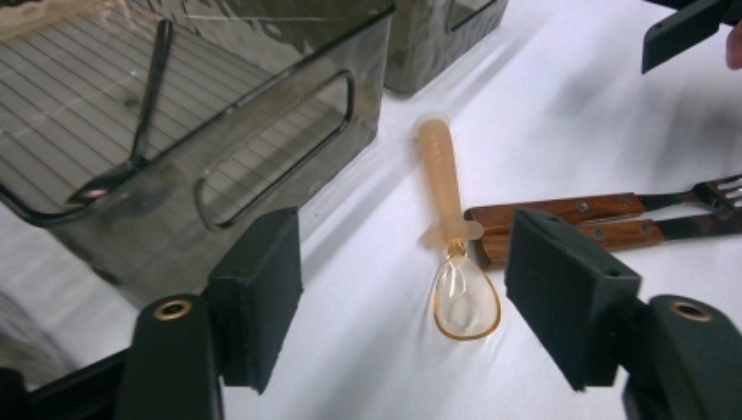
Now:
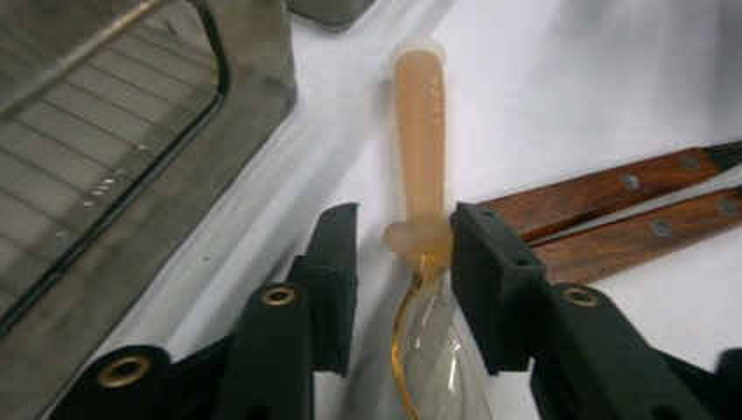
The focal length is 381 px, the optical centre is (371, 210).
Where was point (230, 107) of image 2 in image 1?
[345, 133]
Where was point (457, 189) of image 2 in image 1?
[469, 200]
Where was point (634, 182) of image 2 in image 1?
[585, 207]
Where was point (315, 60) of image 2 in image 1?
[389, 114]
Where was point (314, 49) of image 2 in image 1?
[389, 107]
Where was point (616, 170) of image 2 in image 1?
[575, 199]
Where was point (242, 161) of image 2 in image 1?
[341, 167]
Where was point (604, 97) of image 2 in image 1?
[579, 156]
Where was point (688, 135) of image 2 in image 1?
[635, 186]
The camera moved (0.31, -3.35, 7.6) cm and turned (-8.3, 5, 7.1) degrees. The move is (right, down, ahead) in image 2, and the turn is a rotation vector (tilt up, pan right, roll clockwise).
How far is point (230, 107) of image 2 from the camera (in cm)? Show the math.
Same point in image 1: (345, 133)
Lens distortion: small
With the camera's turn undone = (345, 133) rotated by (8.3, -5, -7.1) degrees = (296, 78)
Shift in x = 296 - 230 = 66 px
Pixels from centre = 296 - 371 = -75 px
Depth = (focal length * move right - pixels from centre * move ahead) / shift = (381 * 0.31 - (-75) * 7.6) / 66 = (118.11 - (-570)) / 66 = 688.11 / 66 = 10.4 cm
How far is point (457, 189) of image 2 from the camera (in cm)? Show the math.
Same point in image 1: (469, 200)
Lens distortion: small
With the camera's turn undone = (469, 200) rotated by (8.3, -5, -7.1) degrees = (430, 135)
Shift in y = 135 - 189 = -54 px
Pixels from centre = 135 - 210 = -75 px
Depth = (focal length * move down - pixels from centre * move ahead) / shift = (381 * (-3.35) - (-75) * 7.6) / (-54) = (-1276.35 - (-570)) / (-54) = -706.35 / (-54) = 13.1 cm
